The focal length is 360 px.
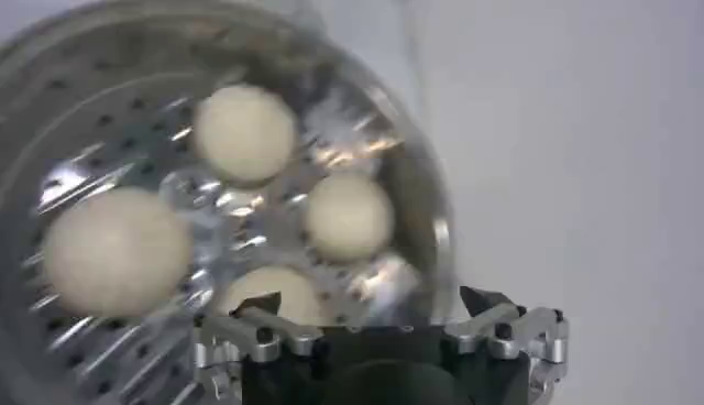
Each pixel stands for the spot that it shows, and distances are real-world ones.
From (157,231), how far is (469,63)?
52.8 centimetres

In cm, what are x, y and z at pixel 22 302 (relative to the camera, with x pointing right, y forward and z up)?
(-18.7, 19.9, -5.3)

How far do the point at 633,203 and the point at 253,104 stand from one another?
38.0 cm

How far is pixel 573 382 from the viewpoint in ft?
1.292

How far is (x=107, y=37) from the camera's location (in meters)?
0.217

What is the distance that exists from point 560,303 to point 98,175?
470mm

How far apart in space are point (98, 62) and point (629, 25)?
49.2 cm

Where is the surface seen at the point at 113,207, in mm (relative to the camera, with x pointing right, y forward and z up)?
(-134, 198, 0)

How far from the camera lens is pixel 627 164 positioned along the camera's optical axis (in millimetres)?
369

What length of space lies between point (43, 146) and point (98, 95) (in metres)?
0.050

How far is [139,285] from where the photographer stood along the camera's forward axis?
0.192m

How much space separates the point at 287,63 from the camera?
28.8cm

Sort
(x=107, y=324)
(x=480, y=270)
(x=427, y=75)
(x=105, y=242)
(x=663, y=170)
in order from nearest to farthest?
(x=105, y=242), (x=107, y=324), (x=663, y=170), (x=480, y=270), (x=427, y=75)

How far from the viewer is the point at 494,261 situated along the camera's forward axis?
50.3 cm

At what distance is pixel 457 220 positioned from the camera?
22.41 inches

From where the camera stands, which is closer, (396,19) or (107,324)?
(107,324)

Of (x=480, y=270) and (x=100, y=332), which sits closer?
(x=100, y=332)

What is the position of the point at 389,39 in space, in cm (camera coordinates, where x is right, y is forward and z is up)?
(6.6, 66.4, 31.3)

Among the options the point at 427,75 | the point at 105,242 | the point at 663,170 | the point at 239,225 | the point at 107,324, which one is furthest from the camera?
the point at 427,75

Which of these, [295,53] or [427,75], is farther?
[427,75]

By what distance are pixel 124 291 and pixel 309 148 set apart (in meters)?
0.185

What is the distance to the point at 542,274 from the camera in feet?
1.442

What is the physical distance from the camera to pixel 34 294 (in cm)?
20.3
